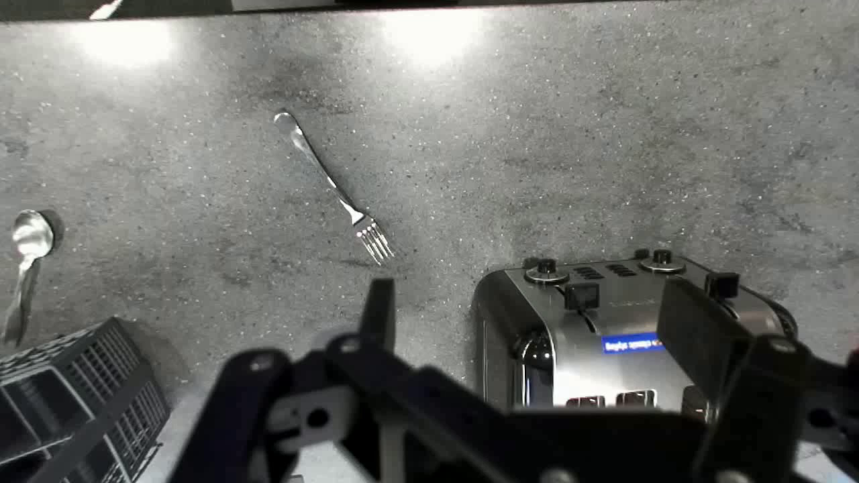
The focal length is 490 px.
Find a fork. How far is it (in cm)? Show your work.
Pixel: (368, 232)
Endpoints: (281, 112), (388, 259)
Apparent size = sqrt((388 - 281)**2 + (259 - 112)**2) = 182 px
True size ~ 20.0 cm
Depth = focal length * true size / apparent size = 490 * 20.0 / 182 = 53.8 cm
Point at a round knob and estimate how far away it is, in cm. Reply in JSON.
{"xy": [660, 253], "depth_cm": 56.4}
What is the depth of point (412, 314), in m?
0.607
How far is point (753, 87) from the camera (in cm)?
58.0
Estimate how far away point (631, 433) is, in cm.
9.0
